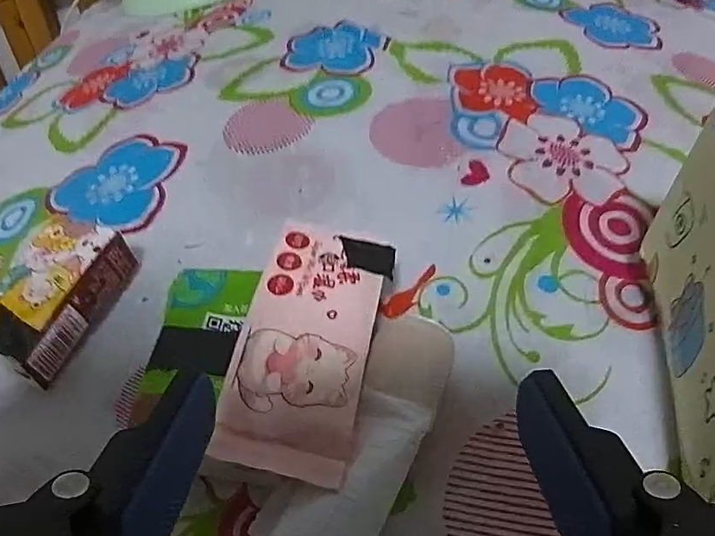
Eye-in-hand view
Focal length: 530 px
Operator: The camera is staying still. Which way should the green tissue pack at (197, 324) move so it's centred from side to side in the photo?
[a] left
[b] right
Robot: [b]
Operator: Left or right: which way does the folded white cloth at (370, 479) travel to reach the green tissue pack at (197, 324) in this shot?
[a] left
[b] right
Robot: [a]
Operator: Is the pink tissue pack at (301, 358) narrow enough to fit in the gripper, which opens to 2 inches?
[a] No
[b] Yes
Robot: [b]
